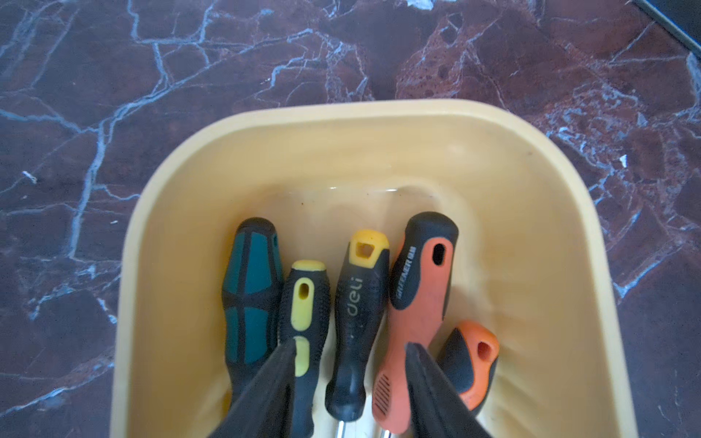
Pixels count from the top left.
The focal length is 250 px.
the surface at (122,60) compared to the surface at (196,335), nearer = surface at (196,335)
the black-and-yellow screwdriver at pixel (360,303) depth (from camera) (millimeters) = 119
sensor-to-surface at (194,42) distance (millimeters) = 167
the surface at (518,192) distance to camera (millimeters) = 104
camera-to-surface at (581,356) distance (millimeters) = 87
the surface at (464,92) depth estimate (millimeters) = 161
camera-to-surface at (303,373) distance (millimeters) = 120
